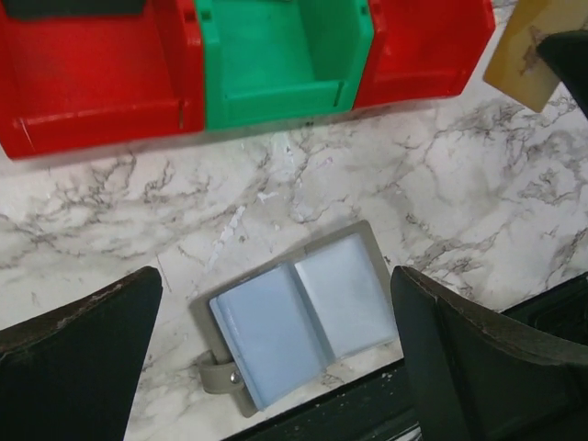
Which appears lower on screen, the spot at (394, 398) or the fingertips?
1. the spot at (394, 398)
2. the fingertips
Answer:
1
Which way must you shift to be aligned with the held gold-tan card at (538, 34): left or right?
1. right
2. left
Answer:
1
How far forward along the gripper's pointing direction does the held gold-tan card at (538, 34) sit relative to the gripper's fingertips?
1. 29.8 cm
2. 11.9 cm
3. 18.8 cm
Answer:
3
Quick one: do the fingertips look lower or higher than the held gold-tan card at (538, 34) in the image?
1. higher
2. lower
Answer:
2
